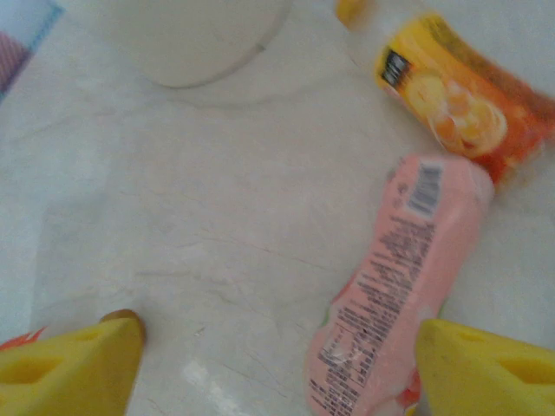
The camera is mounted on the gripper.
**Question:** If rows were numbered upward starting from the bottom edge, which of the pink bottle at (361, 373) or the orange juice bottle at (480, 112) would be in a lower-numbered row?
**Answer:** The pink bottle

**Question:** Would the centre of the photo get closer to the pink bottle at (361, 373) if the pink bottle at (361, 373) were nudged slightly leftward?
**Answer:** Yes

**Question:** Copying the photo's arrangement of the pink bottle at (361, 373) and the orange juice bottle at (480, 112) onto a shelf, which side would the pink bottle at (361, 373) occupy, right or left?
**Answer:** Left

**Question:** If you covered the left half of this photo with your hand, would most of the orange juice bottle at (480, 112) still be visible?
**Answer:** Yes

